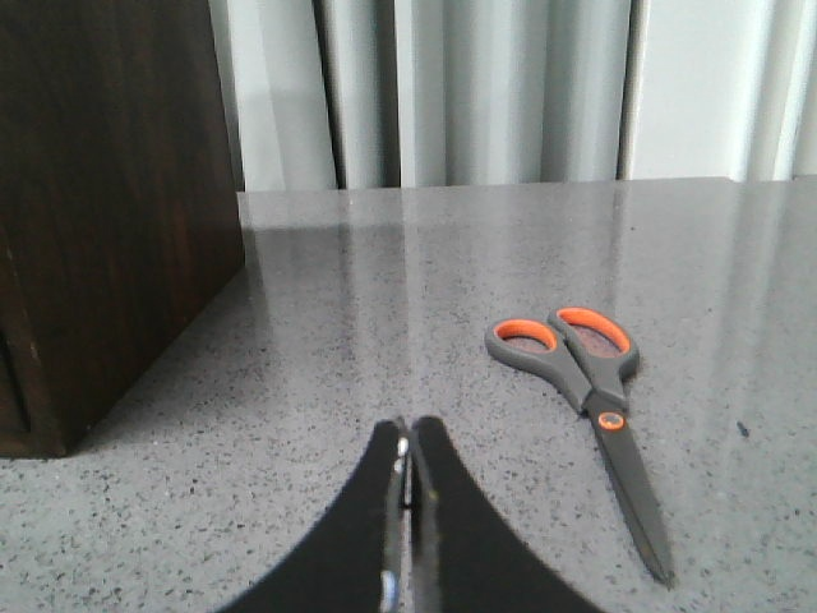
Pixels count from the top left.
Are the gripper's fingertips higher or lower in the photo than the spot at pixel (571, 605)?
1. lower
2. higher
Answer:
2
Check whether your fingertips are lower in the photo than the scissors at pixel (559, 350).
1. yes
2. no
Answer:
1
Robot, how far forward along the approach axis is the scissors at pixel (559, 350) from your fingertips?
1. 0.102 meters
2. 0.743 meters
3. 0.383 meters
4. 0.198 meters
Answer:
4
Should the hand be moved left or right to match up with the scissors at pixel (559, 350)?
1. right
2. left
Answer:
1
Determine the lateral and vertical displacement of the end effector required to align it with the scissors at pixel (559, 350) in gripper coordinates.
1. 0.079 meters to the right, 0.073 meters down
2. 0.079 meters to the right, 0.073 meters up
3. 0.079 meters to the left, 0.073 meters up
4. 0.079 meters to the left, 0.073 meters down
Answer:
1
